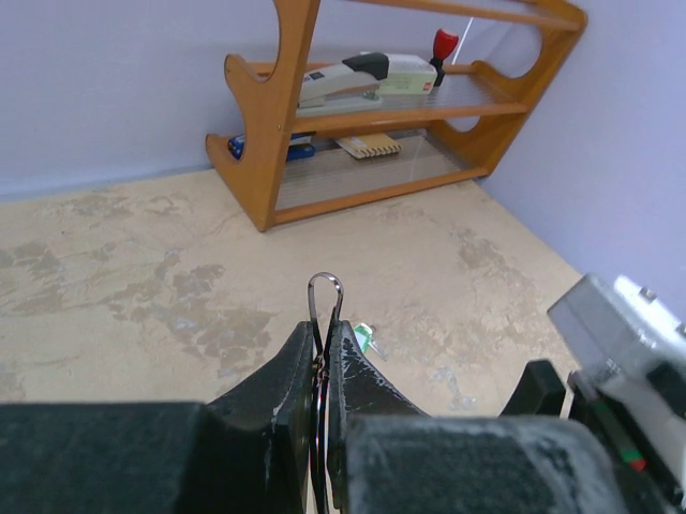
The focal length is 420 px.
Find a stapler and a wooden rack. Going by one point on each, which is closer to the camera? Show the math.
Stapler: at (341, 88), depth: about 49.0 cm
Wooden rack: at (265, 88), depth: about 44.3 cm
Compare the depths: 44.3 < 49.0
Closer to the camera: wooden rack
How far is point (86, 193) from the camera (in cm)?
51.9
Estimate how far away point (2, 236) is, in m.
0.446
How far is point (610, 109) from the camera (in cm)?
61.7
